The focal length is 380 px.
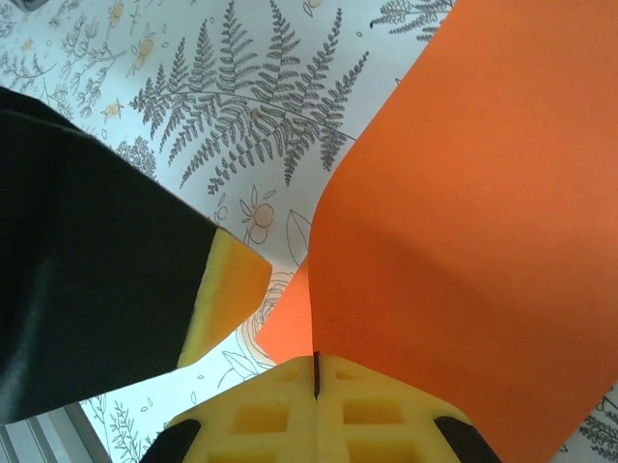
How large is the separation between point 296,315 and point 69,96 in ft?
0.858

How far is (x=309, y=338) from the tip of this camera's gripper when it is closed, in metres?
0.045

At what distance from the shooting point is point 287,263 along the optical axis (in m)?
0.152

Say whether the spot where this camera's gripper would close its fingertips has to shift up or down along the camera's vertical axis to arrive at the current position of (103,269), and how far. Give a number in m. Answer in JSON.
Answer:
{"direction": "up", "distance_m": 0.028}

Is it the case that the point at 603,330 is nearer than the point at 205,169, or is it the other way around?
the point at 603,330

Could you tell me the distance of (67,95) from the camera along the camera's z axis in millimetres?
283

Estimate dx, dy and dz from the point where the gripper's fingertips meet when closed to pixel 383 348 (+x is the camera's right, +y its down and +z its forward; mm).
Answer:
(22, 3, 30)

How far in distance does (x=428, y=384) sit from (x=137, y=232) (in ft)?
0.304

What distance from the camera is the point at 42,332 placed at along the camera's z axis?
0.072 metres

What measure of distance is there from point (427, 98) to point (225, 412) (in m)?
0.115

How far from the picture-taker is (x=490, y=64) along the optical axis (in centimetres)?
12.1

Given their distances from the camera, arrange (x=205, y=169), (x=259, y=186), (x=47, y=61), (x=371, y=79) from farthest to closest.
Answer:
(x=47, y=61), (x=205, y=169), (x=259, y=186), (x=371, y=79)

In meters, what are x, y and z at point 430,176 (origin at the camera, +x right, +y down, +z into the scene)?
(0.039, -0.018, 0.125)

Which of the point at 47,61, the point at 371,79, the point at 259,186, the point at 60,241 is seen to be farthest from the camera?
the point at 47,61

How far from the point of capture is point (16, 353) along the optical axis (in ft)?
0.240

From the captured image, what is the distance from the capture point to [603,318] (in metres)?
0.095

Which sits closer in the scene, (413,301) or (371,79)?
(413,301)

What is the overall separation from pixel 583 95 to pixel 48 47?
38.6 cm

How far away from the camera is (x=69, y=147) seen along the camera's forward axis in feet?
0.224

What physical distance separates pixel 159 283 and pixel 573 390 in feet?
0.348

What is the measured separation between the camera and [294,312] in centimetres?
14.4

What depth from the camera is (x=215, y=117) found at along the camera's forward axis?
0.622 feet

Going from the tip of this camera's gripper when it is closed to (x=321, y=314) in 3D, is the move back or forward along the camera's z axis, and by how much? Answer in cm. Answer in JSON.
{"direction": "forward", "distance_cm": 4.3}

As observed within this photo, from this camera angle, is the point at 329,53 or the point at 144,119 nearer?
the point at 329,53

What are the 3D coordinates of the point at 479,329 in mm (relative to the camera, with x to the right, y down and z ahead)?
(49, 29, 109)

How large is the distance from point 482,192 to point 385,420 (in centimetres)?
7.5

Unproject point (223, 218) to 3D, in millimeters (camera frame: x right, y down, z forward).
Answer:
(-41, -6, 175)
